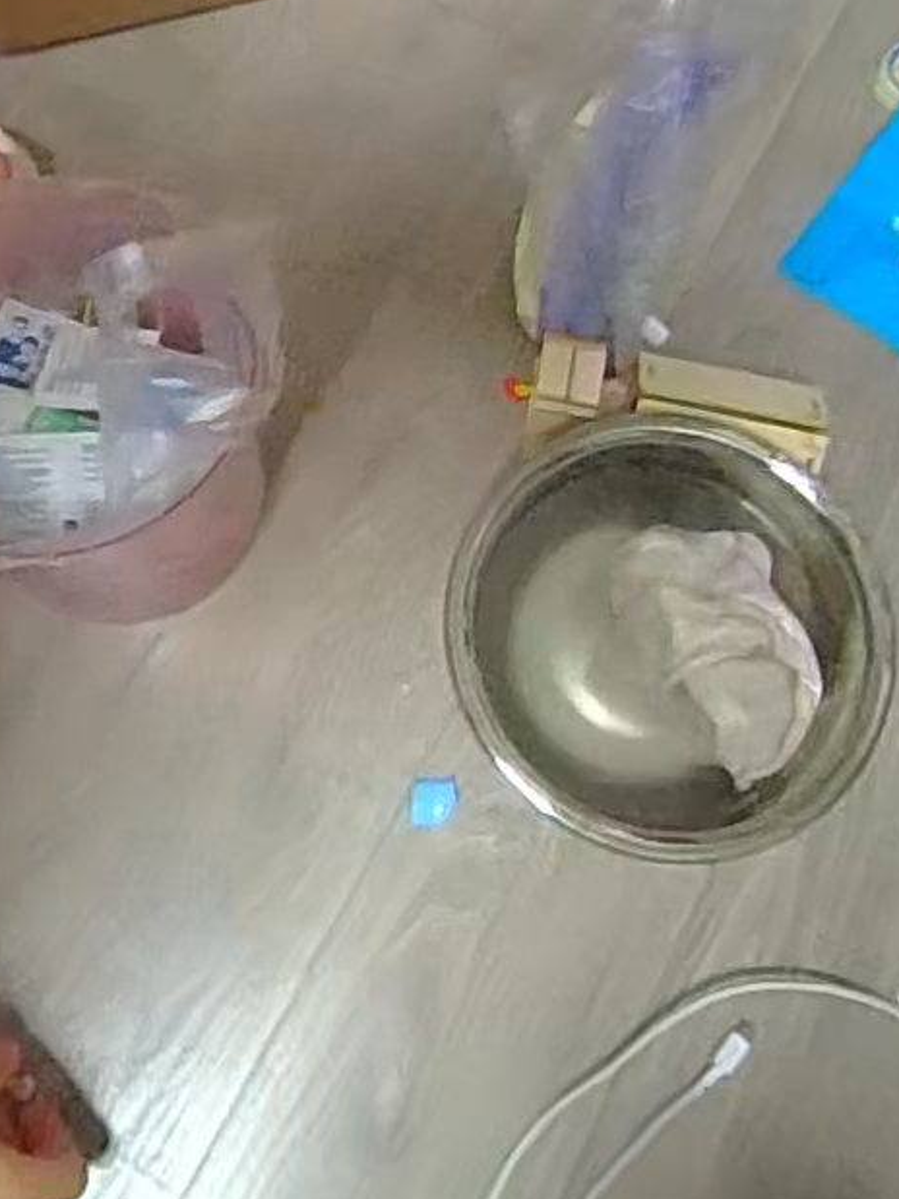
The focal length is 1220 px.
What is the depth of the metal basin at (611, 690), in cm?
57.6
